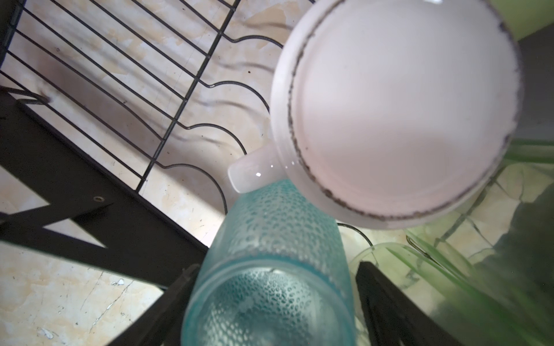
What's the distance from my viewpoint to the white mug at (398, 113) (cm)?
The depth is 6.4 centimeters.
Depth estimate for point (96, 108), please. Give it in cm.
The camera is 17.0 centimeters from point (96, 108).
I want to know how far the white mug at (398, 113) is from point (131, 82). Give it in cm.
Estimated: 19.8 centimeters.
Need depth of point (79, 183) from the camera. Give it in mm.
I'd say 140 millimeters.
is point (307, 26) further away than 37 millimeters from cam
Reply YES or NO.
YES
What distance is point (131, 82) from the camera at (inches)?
The camera is 6.4 inches from point (131, 82).
